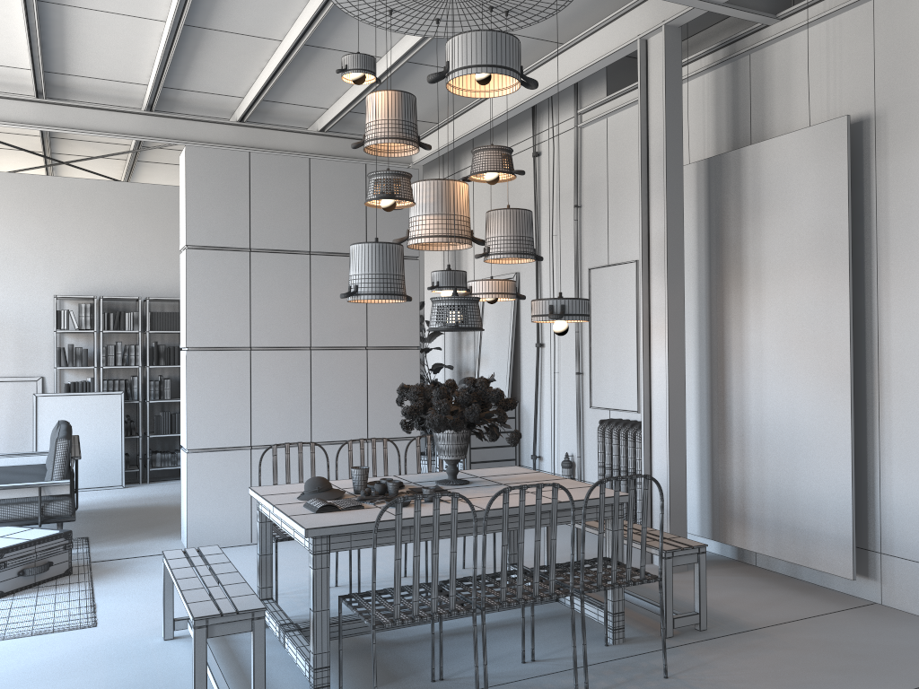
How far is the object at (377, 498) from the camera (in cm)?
411.5
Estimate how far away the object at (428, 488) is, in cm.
444.5
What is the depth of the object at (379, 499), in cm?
420.8
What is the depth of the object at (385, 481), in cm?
452.6
